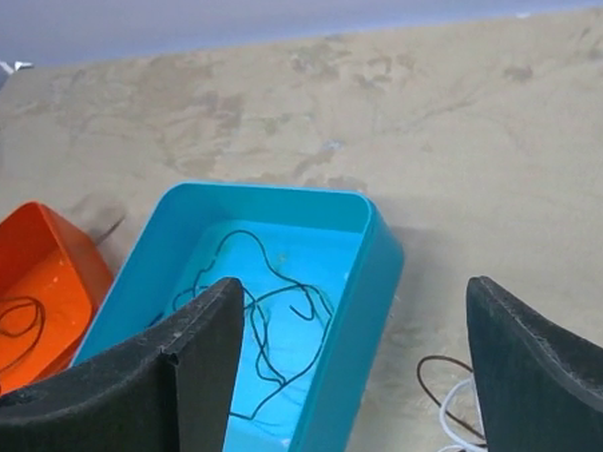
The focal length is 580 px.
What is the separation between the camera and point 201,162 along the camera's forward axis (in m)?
0.553

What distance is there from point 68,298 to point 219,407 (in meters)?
0.447

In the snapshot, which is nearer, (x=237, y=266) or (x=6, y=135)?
(x=237, y=266)

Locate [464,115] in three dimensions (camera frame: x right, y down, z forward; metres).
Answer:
(0.127, -0.086, 0.442)

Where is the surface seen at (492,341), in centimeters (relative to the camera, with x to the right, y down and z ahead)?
(4.0, 2.4, 11.7)

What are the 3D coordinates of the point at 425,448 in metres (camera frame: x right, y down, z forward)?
(0.071, 0.127, 0.325)

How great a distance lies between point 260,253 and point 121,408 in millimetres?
380

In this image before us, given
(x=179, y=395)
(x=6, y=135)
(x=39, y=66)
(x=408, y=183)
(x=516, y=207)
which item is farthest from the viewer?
(x=39, y=66)

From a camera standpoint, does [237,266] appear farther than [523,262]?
Yes

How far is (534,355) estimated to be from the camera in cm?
8.9

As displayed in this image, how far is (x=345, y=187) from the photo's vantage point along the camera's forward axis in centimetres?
45.7

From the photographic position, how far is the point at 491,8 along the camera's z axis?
49.1 cm

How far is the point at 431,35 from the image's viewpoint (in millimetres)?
508

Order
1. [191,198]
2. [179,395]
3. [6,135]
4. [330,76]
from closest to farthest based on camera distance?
[179,395], [191,198], [330,76], [6,135]

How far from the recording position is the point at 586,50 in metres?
0.423

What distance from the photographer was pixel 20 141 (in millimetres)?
726

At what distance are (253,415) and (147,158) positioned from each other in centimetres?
30.8

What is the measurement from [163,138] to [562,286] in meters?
0.415

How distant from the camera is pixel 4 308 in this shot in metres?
0.561

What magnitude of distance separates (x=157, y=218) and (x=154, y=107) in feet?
0.755

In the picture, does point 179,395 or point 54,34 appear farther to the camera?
point 54,34

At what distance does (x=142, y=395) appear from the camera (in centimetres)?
8.3

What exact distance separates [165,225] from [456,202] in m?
0.220
